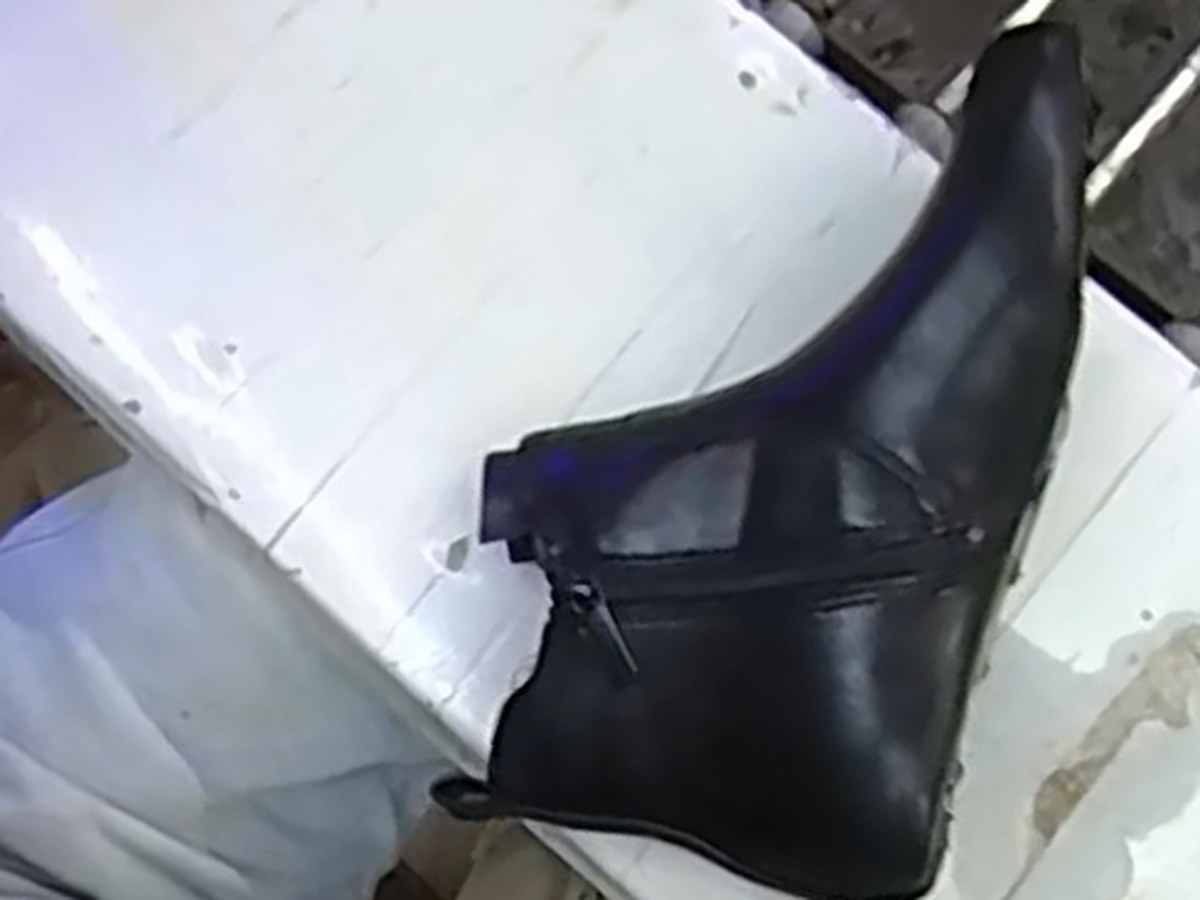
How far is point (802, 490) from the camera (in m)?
0.368
